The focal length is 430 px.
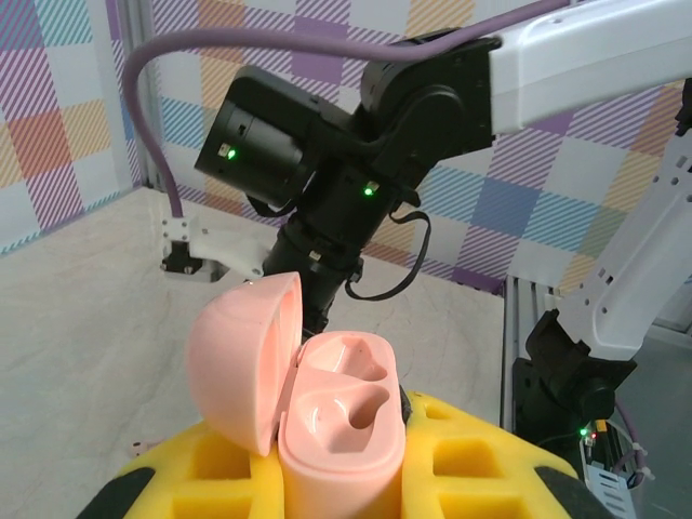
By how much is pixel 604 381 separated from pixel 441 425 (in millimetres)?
398

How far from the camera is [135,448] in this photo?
0.40 meters

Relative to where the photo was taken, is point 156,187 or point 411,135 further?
point 156,187

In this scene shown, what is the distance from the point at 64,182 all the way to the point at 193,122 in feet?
0.82

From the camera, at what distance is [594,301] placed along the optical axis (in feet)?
1.23

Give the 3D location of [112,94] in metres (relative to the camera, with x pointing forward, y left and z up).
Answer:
(0.755, 0.408, 0.299)

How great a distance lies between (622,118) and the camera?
1.912 feet

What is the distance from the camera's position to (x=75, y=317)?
530 mm

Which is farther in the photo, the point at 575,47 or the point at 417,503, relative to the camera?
the point at 575,47

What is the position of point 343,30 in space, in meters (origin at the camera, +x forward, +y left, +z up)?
(0.648, -0.005, 0.353)

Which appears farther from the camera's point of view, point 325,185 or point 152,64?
point 152,64

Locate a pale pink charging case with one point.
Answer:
(337, 420)

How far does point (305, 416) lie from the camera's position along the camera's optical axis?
6.8cm

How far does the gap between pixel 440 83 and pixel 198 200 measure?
77.1 cm

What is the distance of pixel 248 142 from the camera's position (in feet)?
0.78

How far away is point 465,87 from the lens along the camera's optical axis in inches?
8.92

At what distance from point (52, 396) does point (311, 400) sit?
0.48 meters

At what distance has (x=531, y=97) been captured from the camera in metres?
0.24
